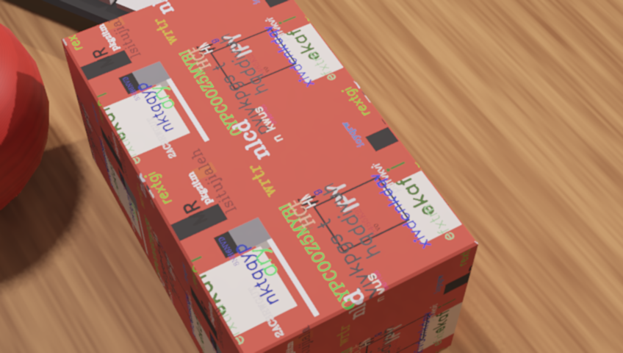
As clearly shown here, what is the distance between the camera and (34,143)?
14.57 inches

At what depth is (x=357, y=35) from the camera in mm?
453

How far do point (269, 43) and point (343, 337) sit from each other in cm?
10.4

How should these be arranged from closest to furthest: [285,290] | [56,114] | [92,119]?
[285,290]
[92,119]
[56,114]

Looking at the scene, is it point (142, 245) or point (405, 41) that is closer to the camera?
point (142, 245)

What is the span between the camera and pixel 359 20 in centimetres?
45.8

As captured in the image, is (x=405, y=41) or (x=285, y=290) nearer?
(x=285, y=290)

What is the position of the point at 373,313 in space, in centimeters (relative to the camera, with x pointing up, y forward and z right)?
(-4.0, 31.3, 1.8)

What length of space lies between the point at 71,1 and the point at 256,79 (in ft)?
0.434

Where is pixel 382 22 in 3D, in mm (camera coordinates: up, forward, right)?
(66, 458, 30)

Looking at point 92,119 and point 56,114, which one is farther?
point 56,114

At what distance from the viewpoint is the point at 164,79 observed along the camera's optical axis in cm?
34.8

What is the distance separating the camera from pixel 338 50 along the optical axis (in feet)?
1.470

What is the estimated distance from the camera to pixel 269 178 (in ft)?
1.069

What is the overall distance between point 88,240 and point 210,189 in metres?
0.089

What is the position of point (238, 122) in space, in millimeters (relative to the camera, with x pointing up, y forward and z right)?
(17, 338, -23)

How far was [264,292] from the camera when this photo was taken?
0.995 ft

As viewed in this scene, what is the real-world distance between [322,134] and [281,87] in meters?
0.023

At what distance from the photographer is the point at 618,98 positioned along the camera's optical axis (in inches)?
17.12

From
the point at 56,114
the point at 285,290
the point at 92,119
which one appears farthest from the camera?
the point at 56,114

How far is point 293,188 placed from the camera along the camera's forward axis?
0.324 m

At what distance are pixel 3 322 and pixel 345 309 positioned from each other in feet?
0.457

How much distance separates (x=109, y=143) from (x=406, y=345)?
4.68 inches
